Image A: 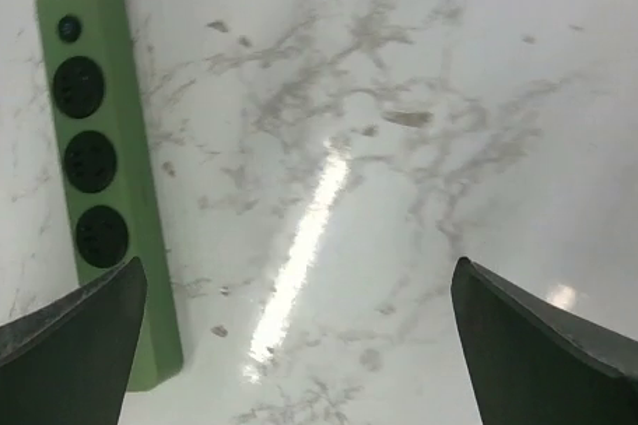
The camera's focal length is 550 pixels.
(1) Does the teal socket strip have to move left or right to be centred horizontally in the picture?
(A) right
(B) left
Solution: (A)
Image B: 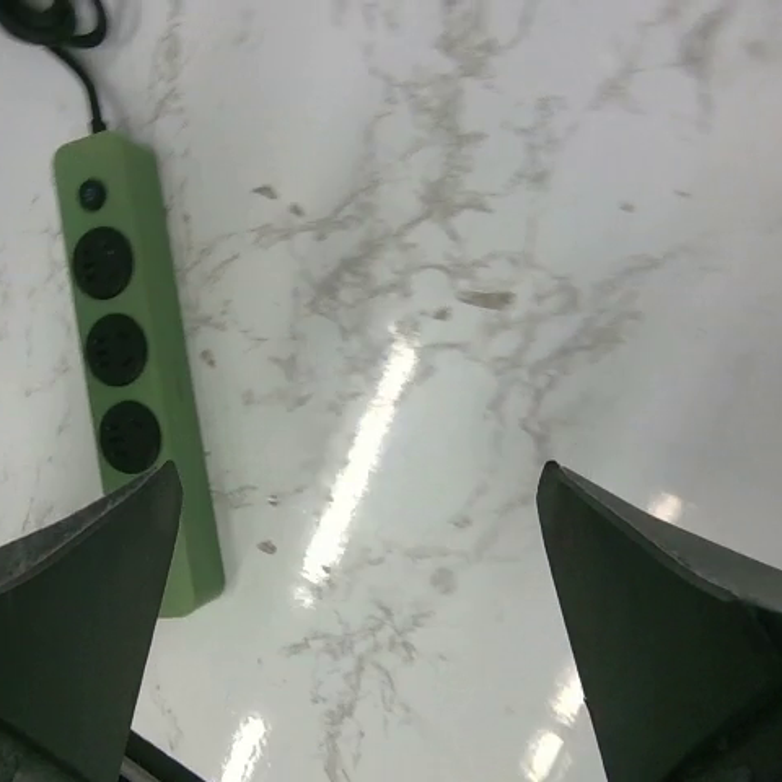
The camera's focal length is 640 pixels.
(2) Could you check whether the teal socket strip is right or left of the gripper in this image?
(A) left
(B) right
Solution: (A)
